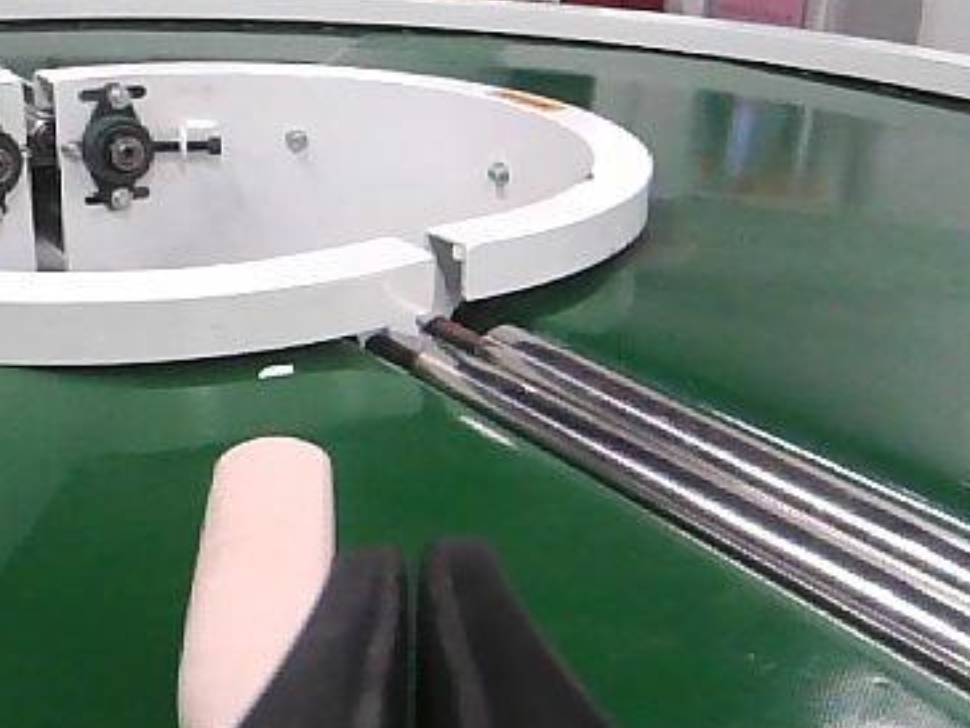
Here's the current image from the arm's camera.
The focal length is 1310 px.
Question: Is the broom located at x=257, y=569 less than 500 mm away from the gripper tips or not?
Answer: yes

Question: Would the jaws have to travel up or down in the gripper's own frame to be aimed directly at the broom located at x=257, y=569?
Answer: down

